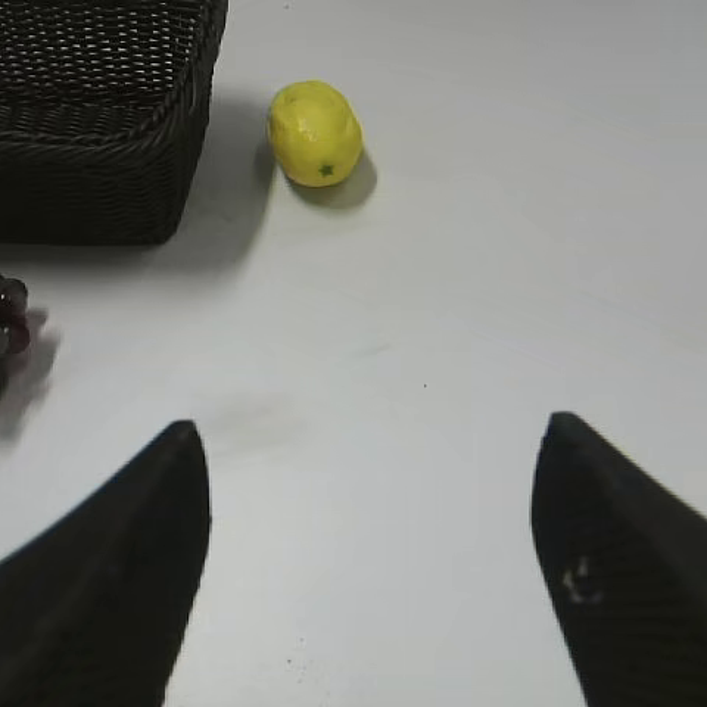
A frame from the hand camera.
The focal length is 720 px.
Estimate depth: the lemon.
476 millimeters

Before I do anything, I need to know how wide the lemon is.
62 millimeters

